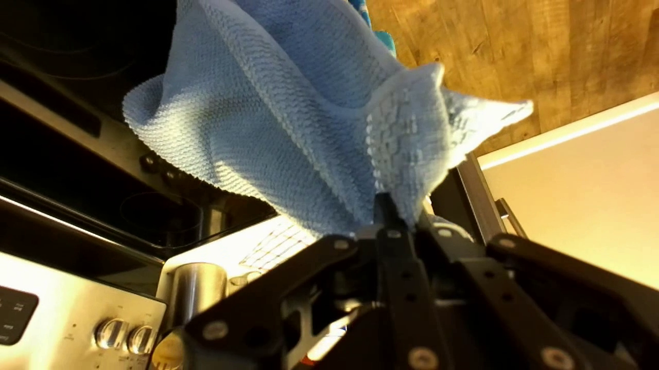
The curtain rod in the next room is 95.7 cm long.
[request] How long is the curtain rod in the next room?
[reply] 95.7 cm
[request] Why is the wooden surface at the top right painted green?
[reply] The wooden surface isn't green; it is a warm brown.
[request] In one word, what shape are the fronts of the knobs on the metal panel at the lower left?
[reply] Round
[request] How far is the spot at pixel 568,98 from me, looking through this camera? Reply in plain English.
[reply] The distance between the lens and the spot at pixel 568,98 is 74.1 inches.
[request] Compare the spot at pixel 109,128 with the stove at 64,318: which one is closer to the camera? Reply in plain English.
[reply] Of the spot at pixel 109,128 and the stove at 64,318, the shallower in depth is the stove at 64,318.
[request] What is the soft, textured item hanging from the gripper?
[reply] It is a cloth that looks like a towel.
